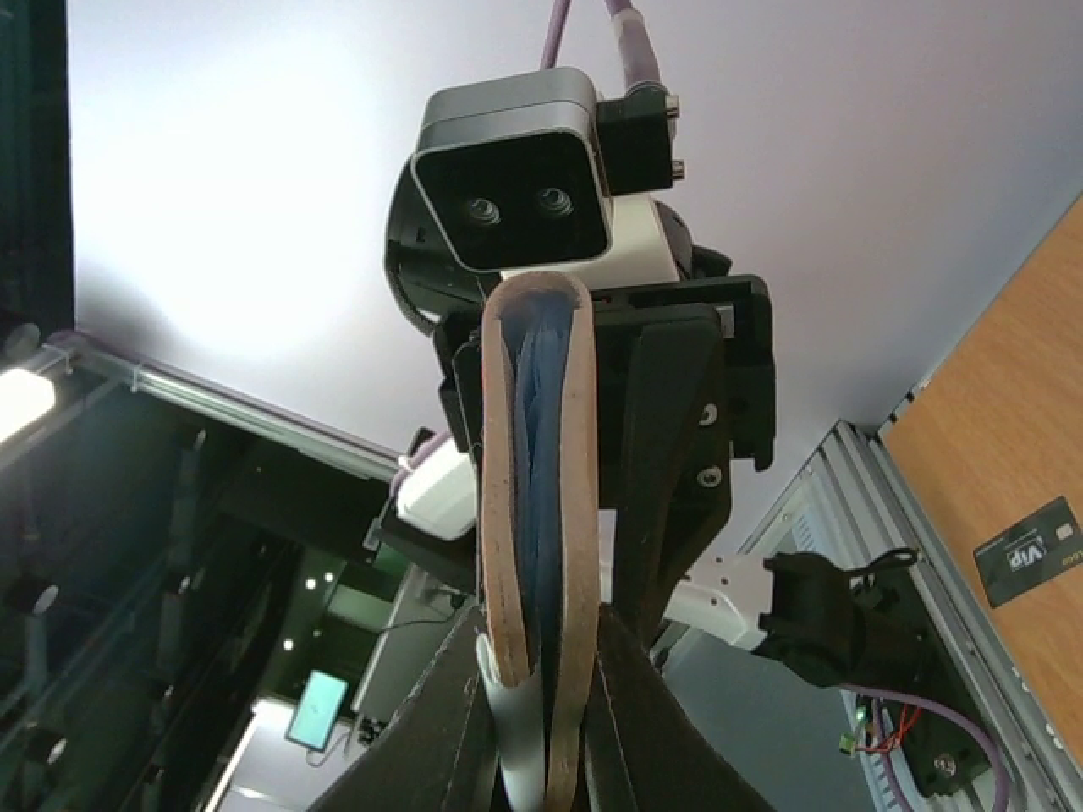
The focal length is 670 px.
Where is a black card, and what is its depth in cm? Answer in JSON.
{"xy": [1039, 548], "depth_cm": 47.8}
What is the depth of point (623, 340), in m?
0.18
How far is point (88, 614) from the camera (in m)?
3.34
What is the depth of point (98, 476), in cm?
320.1
